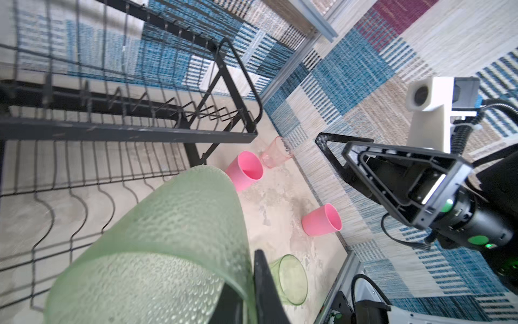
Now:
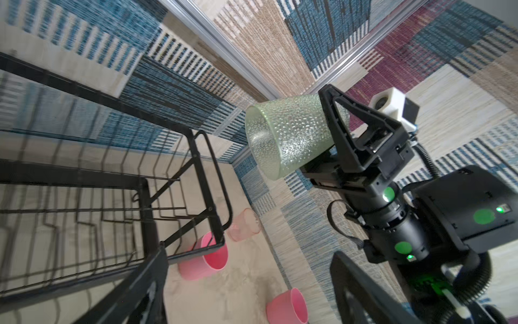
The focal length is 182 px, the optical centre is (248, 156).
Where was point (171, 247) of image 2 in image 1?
[213, 168]
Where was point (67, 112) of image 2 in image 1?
[104, 51]
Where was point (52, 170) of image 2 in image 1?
[106, 98]
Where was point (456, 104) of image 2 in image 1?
out of view
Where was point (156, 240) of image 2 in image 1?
[198, 158]
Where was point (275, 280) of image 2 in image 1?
[310, 202]
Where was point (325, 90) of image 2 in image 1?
moved
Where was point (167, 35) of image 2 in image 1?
out of view
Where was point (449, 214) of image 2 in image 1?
moved
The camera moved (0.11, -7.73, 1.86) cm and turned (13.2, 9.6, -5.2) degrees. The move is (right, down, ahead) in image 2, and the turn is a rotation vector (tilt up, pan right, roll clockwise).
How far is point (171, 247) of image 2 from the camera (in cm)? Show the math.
Match in image 1: (213, 168)
Lens distortion: small, but non-square pixels can throw off triangulation
Estimated depth ~ 44.3 cm
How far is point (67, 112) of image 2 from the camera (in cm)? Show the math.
Match in image 1: (104, 51)
Lens distortion: small, but non-square pixels can throw off triangulation
Estimated depth ~ 38.6 cm
